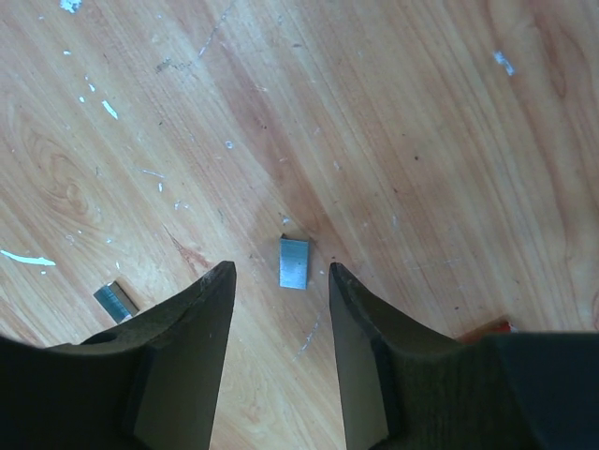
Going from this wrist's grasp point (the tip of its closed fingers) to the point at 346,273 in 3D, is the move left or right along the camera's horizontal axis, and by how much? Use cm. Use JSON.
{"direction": "right", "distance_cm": 2.4}

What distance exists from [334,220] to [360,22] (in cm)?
7.5

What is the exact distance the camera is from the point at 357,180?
146mm

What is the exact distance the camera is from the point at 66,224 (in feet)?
0.605

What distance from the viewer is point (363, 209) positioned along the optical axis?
0.494 feet

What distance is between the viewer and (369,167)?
0.469 ft

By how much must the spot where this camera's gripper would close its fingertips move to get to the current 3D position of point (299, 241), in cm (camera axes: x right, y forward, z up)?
(0.7, 0.8, 1.1)

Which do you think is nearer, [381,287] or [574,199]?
[574,199]

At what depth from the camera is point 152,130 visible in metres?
0.155

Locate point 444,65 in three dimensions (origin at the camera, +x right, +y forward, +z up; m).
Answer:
(0.050, 0.124, 0.054)

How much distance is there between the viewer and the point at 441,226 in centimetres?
14.7

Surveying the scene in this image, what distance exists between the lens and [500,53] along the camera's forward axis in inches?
4.69

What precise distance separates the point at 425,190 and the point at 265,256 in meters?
0.075

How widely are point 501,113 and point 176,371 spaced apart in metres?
0.129

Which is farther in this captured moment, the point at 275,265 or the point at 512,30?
the point at 275,265

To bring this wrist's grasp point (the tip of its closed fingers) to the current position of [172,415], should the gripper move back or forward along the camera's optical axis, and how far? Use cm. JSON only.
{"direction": "back", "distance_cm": 7.4}

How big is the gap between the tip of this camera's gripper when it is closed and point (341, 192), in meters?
0.040

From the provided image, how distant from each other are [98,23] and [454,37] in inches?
5.21

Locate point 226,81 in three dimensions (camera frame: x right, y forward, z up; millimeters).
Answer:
(-27, 140, 55)

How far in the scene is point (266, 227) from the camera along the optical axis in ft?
0.534

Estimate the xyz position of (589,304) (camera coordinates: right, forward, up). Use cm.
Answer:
(12.0, 14.8, -3.4)

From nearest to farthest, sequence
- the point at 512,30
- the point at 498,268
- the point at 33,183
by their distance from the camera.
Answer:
1. the point at 512,30
2. the point at 498,268
3. the point at 33,183

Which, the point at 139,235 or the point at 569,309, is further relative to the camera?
the point at 139,235

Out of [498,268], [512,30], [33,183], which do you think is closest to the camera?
[512,30]

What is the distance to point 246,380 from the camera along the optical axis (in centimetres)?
20.5

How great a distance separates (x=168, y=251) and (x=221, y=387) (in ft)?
0.296

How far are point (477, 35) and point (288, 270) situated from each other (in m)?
0.113
